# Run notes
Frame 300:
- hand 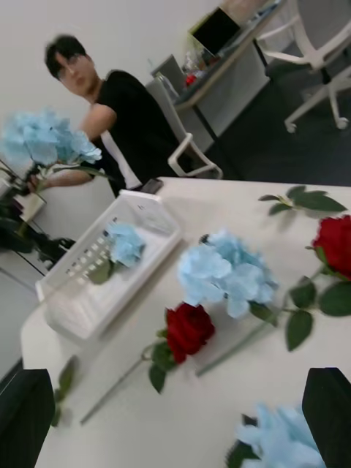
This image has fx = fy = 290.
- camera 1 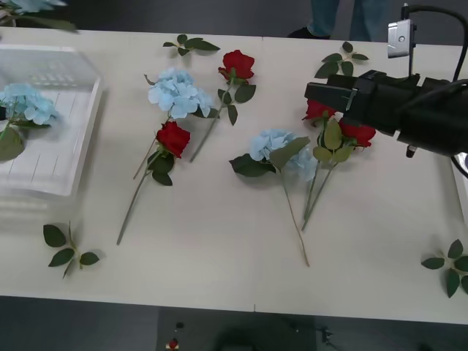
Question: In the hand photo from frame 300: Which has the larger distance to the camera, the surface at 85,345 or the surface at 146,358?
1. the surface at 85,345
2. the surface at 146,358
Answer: 1

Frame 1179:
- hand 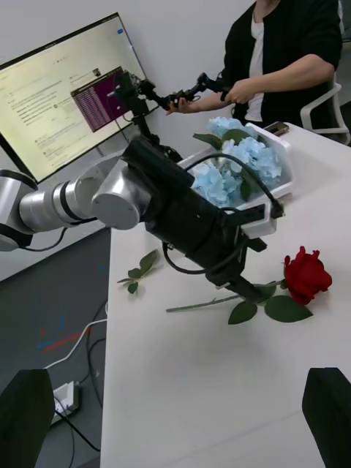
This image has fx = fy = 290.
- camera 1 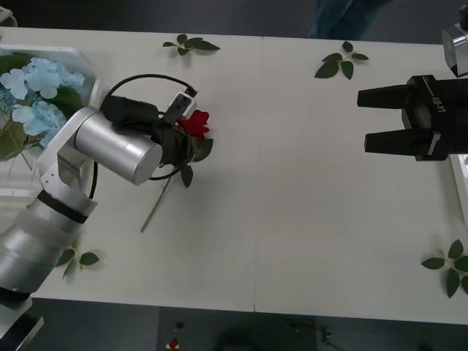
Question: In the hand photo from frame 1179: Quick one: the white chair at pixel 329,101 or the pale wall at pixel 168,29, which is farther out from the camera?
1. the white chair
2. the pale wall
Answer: 2

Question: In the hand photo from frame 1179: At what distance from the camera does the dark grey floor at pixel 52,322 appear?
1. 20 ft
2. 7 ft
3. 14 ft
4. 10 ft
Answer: 2

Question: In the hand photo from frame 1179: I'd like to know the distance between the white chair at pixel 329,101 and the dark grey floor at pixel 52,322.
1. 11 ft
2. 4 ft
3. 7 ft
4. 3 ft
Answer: 3

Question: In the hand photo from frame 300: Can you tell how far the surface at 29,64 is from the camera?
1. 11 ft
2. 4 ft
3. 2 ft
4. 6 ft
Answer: 4

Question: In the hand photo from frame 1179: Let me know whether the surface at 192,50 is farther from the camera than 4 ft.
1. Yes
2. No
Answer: 1

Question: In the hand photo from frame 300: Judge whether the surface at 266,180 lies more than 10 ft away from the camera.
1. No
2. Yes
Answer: 1

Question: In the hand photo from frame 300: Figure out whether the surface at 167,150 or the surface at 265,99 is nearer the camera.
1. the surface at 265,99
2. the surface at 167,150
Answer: 2

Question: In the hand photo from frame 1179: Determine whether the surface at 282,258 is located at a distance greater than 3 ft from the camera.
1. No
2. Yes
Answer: 1

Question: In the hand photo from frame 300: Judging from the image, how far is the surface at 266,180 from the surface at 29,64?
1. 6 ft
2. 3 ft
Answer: 1

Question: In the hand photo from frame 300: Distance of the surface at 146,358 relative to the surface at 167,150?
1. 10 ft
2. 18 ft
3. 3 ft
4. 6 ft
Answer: 3

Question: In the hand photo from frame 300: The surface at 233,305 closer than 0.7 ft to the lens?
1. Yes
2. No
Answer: 2

